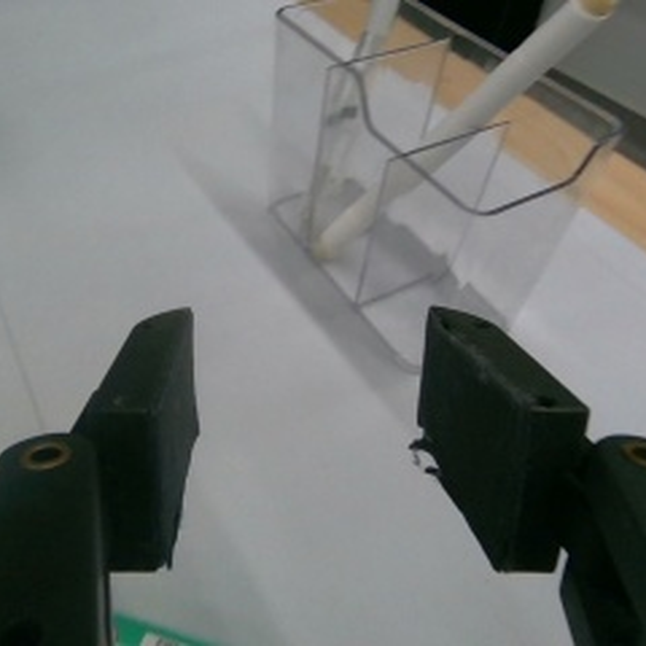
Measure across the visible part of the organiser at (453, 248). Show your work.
Physical size ≈ 13.0 cm
Edges: (276, 105), (545, 264)
Size in the image = √((545 - 276)² + (264 - 105)²) = 312 px
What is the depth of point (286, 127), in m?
0.262
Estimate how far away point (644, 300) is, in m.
0.278
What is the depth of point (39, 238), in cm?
29.2
